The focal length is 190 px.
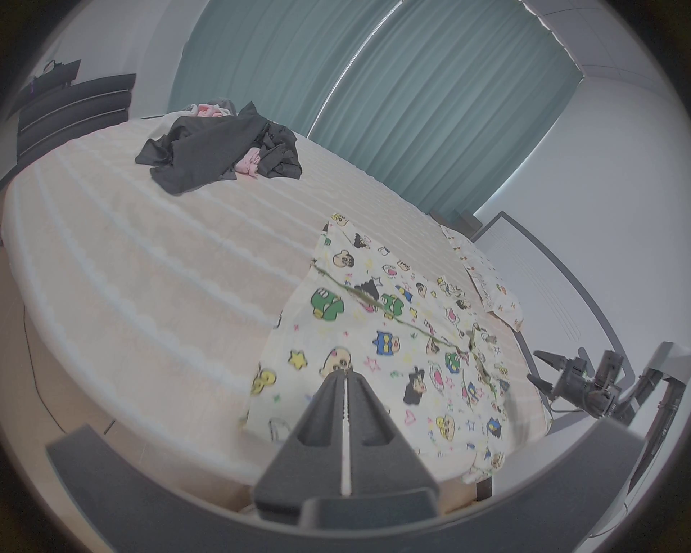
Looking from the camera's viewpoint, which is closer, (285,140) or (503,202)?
(285,140)

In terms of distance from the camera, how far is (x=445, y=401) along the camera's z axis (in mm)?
251

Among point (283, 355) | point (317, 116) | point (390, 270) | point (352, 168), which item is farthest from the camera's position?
point (317, 116)

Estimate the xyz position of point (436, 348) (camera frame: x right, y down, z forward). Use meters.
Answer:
(0.180, 0.140, 0.327)

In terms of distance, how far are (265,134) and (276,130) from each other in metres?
0.034

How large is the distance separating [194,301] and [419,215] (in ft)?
4.100

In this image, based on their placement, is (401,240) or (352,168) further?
(352,168)

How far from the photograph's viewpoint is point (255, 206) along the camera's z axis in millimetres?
332

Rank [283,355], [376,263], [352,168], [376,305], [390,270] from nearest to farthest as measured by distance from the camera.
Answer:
[283,355], [376,305], [376,263], [390,270], [352,168]

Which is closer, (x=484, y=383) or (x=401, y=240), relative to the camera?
(x=484, y=383)

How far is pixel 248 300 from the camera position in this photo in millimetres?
206

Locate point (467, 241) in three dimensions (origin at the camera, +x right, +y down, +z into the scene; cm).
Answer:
(78.9, -22.6, 105.0)

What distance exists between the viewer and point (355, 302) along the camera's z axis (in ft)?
0.893

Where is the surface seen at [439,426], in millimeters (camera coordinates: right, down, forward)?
(143, 225, 213)

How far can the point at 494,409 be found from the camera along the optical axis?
0.282m

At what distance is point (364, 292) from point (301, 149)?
0.825 metres

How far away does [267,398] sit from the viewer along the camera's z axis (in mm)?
149

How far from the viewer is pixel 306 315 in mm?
220

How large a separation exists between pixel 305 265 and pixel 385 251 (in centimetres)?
23.9

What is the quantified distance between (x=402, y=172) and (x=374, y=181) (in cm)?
50.1

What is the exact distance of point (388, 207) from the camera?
846 mm

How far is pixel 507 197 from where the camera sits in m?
1.231

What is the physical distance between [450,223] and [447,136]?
2.718 ft
